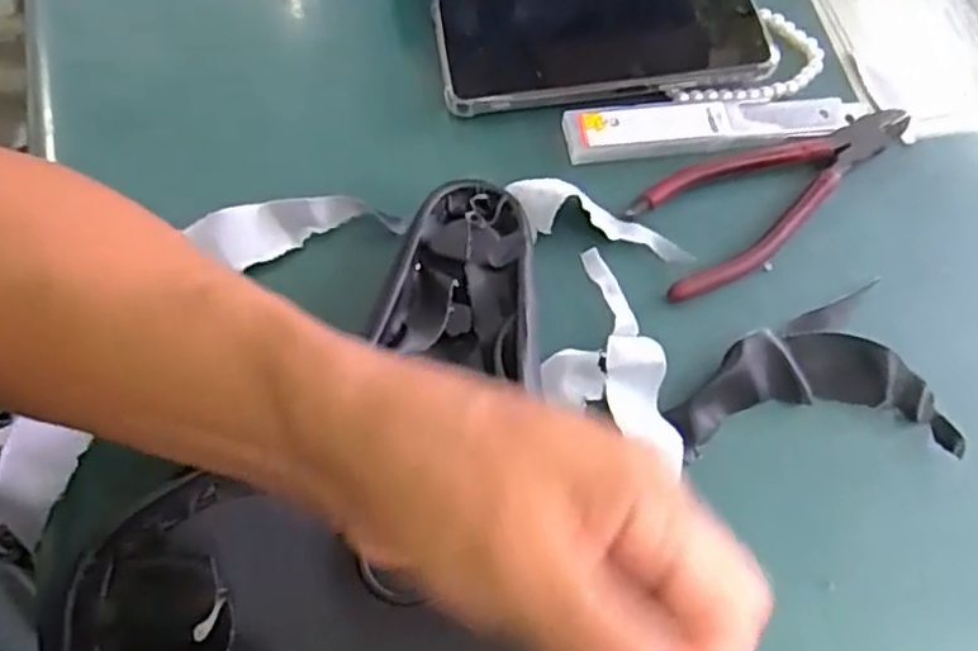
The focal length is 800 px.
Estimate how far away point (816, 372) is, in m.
0.32
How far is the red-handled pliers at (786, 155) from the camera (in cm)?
37.7
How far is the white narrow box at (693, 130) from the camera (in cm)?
39.0
